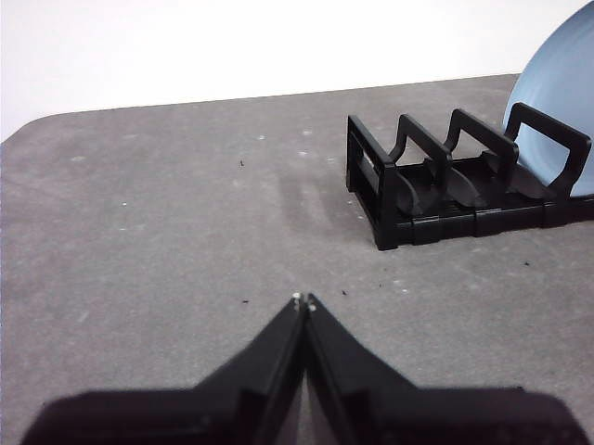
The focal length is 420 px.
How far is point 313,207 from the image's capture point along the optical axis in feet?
1.38

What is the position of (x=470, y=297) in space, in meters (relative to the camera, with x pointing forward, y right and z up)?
(0.303, 0.119, -0.053)

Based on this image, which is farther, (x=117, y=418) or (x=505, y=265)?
(x=505, y=265)

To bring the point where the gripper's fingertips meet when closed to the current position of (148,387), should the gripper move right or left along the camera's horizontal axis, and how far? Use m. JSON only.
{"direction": "left", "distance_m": 0.093}

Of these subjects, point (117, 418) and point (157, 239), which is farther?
point (157, 239)

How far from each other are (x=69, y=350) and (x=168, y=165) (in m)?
0.29

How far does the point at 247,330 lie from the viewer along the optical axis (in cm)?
28.6

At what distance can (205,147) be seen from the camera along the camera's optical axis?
56.3 cm

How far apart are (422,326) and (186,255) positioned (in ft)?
0.66

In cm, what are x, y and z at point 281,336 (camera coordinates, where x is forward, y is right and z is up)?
(10.0, -0.5, -2.7)

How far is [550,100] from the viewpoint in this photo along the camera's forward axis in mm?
439

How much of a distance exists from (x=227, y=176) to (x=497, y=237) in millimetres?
291

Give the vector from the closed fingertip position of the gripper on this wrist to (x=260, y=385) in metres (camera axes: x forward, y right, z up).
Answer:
(-0.054, -0.008, -0.003)

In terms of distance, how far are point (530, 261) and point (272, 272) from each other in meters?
0.20

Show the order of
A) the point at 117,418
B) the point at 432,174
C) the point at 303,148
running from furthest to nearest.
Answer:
the point at 303,148, the point at 432,174, the point at 117,418

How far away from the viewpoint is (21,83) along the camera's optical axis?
0.69 metres

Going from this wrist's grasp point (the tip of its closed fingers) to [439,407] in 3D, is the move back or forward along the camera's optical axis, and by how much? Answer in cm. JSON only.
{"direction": "back", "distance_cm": 7.9}

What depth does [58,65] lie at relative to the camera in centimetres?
68.9

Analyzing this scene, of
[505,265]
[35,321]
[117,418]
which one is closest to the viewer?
[117,418]

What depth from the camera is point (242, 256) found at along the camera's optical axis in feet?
1.17

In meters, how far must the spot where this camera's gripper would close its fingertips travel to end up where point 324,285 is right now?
0.19

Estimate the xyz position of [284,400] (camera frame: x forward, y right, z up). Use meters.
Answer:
(0.090, -0.004, -0.038)

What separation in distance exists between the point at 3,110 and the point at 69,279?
0.54m

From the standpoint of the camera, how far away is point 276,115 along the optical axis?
666 mm

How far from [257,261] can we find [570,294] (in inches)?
9.20

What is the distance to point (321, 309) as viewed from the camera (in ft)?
0.38

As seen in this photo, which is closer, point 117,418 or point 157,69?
point 117,418
